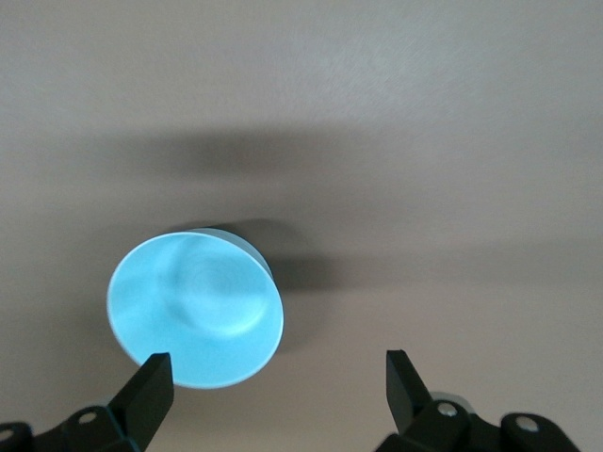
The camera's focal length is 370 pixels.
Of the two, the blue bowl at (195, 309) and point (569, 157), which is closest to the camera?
point (569, 157)

